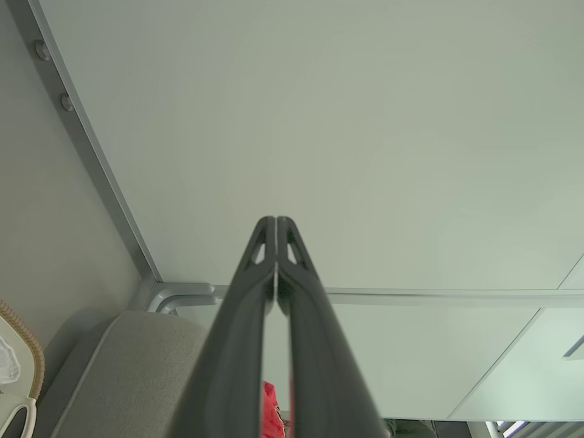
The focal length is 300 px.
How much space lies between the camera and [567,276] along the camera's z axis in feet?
2.718

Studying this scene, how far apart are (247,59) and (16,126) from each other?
43.7 centimetres

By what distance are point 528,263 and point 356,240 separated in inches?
17.87

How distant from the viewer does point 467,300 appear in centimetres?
89.0

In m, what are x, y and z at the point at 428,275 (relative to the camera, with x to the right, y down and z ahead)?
(0.375, 0.155, 0.847)

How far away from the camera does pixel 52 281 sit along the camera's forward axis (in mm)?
564

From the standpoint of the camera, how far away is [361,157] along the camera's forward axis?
61.1 cm

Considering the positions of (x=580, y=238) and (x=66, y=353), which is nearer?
(x=66, y=353)

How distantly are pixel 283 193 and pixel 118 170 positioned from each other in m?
0.381

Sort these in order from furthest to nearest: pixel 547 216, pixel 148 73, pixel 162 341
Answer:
pixel 547 216
pixel 162 341
pixel 148 73

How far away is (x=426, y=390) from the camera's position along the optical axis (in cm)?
129.9

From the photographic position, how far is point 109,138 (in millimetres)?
587

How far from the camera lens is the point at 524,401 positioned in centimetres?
134.8

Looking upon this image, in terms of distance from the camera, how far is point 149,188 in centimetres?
67.2

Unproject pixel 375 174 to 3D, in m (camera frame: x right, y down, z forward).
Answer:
(0.176, -0.094, 0.637)

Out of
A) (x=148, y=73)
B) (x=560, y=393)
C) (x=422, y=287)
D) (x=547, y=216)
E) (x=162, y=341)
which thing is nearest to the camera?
(x=148, y=73)

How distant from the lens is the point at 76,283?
631mm

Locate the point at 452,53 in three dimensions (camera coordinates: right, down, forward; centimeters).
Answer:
(25.8, -26.6, 48.0)

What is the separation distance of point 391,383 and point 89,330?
45.72 inches

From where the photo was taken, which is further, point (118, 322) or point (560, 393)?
point (560, 393)

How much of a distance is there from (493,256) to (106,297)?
100.0 cm

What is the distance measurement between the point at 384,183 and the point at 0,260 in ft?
2.421
